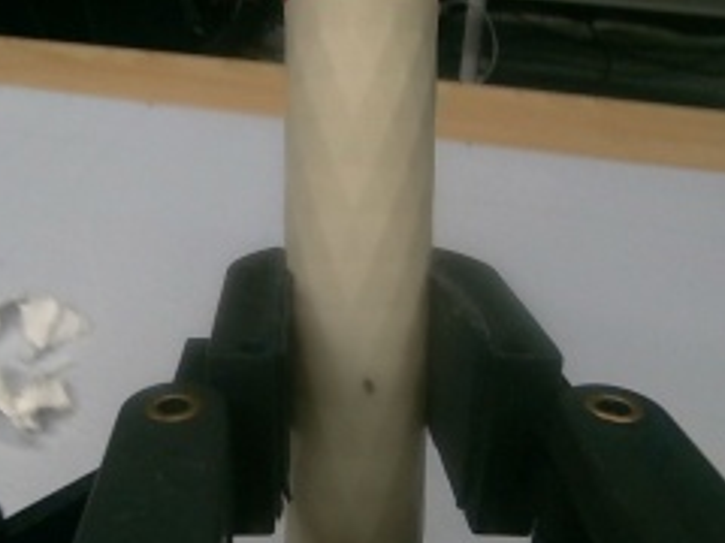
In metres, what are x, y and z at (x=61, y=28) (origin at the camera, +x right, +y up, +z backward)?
(-0.650, 0.527, -1.372)

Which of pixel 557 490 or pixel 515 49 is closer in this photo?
pixel 557 490

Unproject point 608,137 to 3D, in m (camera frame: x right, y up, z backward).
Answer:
(0.142, 0.078, -0.399)

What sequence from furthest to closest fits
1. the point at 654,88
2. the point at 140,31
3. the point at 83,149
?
1. the point at 654,88
2. the point at 140,31
3. the point at 83,149

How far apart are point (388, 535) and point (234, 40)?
1.937m

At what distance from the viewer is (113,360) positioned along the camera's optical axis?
0.261 meters

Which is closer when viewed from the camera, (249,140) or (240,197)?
(240,197)

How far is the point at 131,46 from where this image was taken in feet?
5.065

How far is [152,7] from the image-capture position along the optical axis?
157.7cm

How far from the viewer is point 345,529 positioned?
90 mm

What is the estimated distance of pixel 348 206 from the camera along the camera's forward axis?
0.291 ft

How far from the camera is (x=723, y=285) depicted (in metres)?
0.288

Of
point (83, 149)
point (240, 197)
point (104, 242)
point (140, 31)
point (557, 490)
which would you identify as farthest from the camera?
point (140, 31)

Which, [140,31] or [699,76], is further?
[699,76]

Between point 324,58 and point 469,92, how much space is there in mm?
370

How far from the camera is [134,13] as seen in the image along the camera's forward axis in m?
1.528

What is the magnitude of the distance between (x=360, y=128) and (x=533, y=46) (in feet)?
6.395

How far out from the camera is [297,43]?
9.2cm

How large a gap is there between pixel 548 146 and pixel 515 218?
0.092 meters

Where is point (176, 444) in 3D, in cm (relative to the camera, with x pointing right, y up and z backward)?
(-1.9, -1.7, -6.4)

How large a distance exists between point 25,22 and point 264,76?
1101mm

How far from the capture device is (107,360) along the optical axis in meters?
0.261
